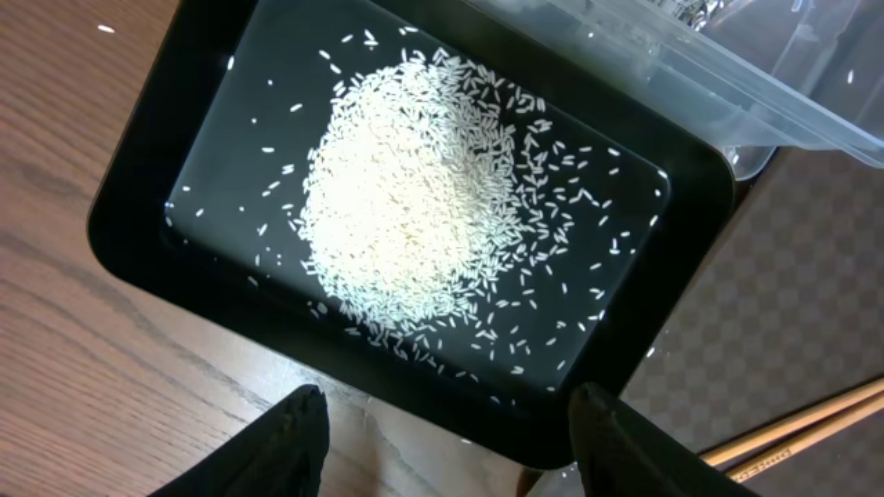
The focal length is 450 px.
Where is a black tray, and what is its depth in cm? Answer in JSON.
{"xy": [185, 260], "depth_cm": 24.8}
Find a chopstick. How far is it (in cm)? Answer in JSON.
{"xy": [836, 405], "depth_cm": 28.6}
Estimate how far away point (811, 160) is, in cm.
26.2
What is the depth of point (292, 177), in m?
0.25
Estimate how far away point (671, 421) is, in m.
0.28
